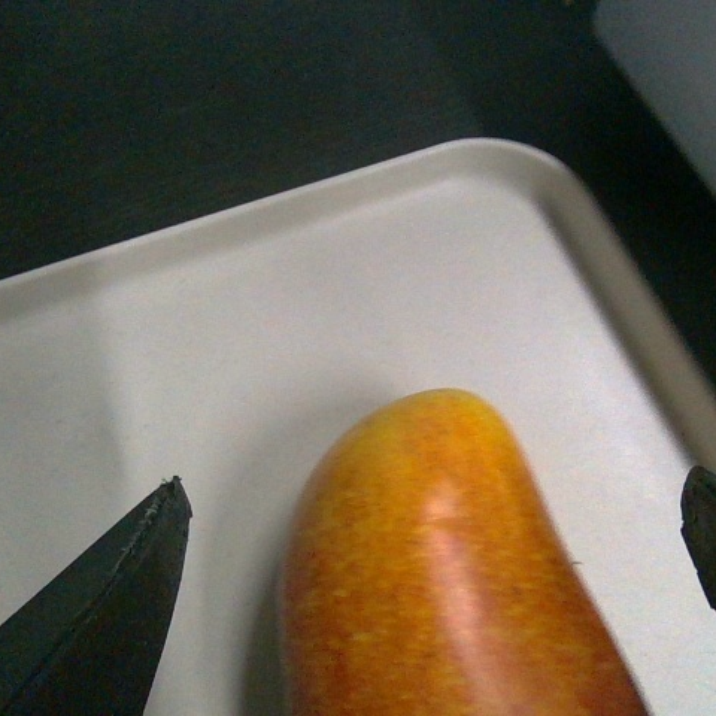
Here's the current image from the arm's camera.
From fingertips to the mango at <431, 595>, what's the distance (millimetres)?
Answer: Around 15 mm, I'd say.
